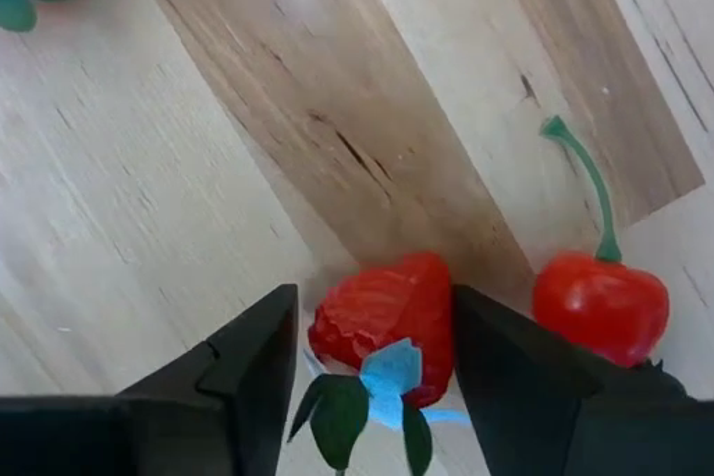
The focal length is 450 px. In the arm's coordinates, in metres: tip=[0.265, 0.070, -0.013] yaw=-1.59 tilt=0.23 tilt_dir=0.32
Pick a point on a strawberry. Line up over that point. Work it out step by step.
Strawberry: at (387, 329)
Spot straight below the gripper: (382, 308)
Offset right in the picture ~ 0.001 m
Offset up in the picture ~ 0.001 m
Picture right, in the arm's axes = (cos(yaw), sin(yaw)) = (cos(-1.59), sin(-1.59)) = (-0.019, -1.000)
Picture up, in the arm's axes = (-sin(yaw), cos(yaw)) = (1.000, -0.019)
Move = offset right * picture right + offset up * picture up = 0.001 * (-0.019, -1.000) + 0.001 * (1.000, -0.019) = (0.001, -0.001) m
New position = tip + move = (0.265, 0.070) + (0.001, -0.001) = (0.266, 0.069) m
Distance to move = sqrt(0.001**2 + (-0.001)**2) = 0.001 m
Lined up already (within 0.02 m)? 0.001 < 0.02, so yes
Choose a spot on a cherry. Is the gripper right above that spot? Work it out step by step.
Cherry: at (599, 302)
Spot straight below the gripper: (382, 308)
Offset right in the picture ~ 0.044 m
Offset up in the picture ~ 0.006 m
Picture right, in the arm's axes = (cos(yaw), sin(yaw)) = (cos(-1.59), sin(-1.59)) = (-0.019, -1.000)
Picture up, in the arm's axes = (-sin(yaw), cos(yaw)) = (1.000, -0.019)
Move = offset right * picture right + offset up * picture up = 0.044 * (-0.019, -1.000) + 0.006 * (1.000, -0.019) = (0.005, -0.044) m
New position = tip + move = (0.265, 0.070) + (0.005, -0.044) = (0.270, 0.026) m
Distance to move = sqrt(0.005**2 + (-0.044)**2) = 0.044 m
Lined up (within 0.02 m)? 0.044 >= 0.02, so no
